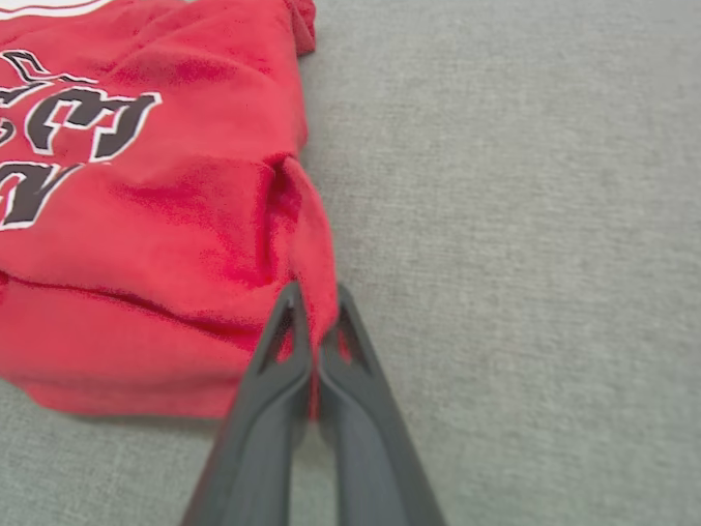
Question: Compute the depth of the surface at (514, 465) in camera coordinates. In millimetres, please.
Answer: That's 124 mm.

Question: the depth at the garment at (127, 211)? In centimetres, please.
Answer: Close to 16.2 cm.

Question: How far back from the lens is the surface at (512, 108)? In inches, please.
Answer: Depth: 8.1 in.

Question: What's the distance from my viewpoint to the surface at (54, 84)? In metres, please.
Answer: The surface at (54, 84) sits about 0.253 m away.

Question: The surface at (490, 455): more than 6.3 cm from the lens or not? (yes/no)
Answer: Yes

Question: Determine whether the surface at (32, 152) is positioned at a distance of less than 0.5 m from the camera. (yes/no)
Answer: Yes

